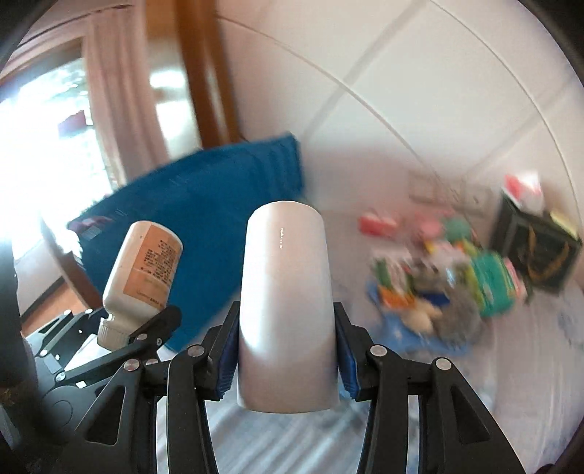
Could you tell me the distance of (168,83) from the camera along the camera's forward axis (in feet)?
2.128

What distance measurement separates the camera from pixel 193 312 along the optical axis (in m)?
0.395

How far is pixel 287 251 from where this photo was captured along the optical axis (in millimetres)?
102

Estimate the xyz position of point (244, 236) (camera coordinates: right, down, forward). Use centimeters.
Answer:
(-8.8, -2.9, 45.6)

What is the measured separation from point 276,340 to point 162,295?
0.099 m

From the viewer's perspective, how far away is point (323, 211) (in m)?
0.799

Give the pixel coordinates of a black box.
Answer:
[537,255]

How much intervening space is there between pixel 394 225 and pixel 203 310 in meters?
0.521

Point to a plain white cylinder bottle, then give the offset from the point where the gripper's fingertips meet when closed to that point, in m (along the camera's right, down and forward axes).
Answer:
[287, 292], offset (-0.001, -0.019, -0.036)

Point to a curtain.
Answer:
[120,91]

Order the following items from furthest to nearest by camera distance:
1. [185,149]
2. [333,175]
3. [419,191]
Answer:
[185,149], [333,175], [419,191]

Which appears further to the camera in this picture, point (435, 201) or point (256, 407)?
point (435, 201)

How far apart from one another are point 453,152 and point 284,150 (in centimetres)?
45.7

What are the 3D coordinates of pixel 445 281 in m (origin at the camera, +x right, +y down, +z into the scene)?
(0.294, 0.058, 0.340)

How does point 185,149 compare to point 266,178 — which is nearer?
point 266,178

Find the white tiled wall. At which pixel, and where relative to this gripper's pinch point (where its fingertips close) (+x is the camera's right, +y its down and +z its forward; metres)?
(402, 91), offset (0.302, -0.455, 0.295)

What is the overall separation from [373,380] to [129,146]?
1.678m

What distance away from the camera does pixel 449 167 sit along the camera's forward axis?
459 mm

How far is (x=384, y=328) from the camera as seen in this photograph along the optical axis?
1.202ft

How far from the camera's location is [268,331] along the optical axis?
0.086 meters

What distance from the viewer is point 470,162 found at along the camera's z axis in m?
0.411

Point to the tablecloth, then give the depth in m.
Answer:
[292, 438], 0.239 m
